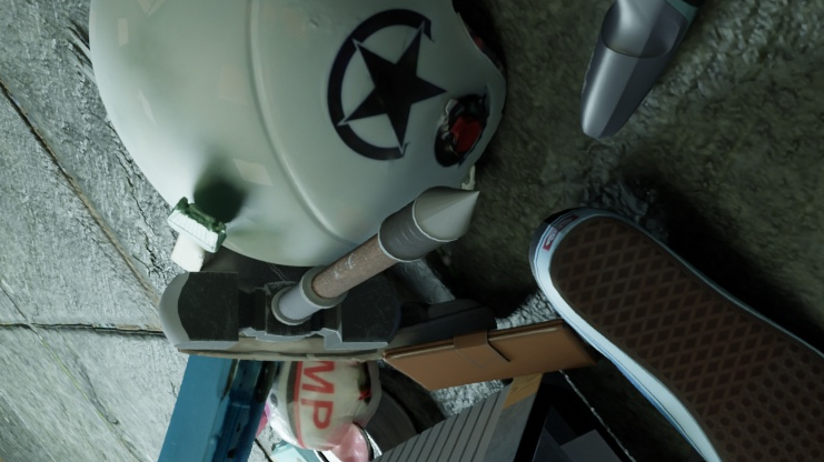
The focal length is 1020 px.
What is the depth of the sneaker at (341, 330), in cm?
74.0
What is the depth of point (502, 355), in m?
0.661
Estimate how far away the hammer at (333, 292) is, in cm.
51.8
